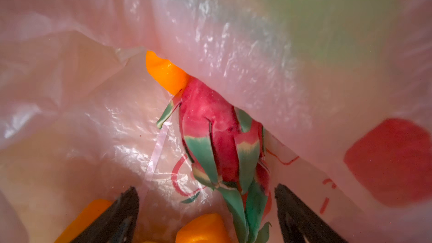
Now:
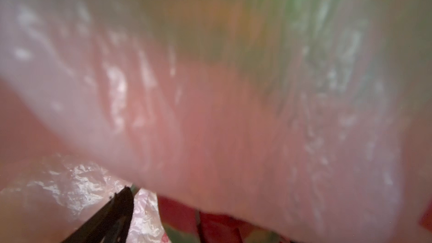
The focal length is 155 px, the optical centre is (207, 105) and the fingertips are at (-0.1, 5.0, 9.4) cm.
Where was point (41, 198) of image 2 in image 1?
[87, 125]
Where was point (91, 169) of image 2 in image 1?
[122, 112]
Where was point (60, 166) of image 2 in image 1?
[102, 106]
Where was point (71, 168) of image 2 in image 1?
[109, 108]
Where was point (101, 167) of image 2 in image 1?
[130, 112]
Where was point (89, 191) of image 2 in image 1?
[120, 128]
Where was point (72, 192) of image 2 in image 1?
[108, 126]
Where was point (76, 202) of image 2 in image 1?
[111, 134]
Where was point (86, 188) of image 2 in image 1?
[118, 125]
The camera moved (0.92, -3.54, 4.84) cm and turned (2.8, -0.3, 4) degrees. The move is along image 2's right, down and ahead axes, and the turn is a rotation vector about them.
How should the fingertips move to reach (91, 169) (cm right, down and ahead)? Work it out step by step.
Same point in image 1: (122, 112)
Lens distortion: small, but non-square pixels can throw off triangulation
Estimated depth ≈ 15.6 cm
Right of the camera ≈ -11.7 cm
Down from the camera ≈ 6.0 cm
Offset = (right, down, depth) - fingertips = (-11.7, 6.0, 15.6) - (-0.1, 5.0, 9.4) = (-11.6, 1.0, 6.2) cm
Between the fingers? no
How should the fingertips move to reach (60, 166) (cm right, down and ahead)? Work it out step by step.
Same point in image 1: (102, 106)
Lens distortion: small, but non-square pixels can throw off triangulation
Estimated depth ≈ 15.5 cm
Right of the camera ≈ -14.8 cm
Down from the camera ≈ 5.8 cm
Offset = (right, down, depth) - fingertips = (-14.8, 5.8, 15.5) - (-0.1, 5.0, 9.4) = (-14.7, 0.8, 6.1) cm
Between the fingers? no
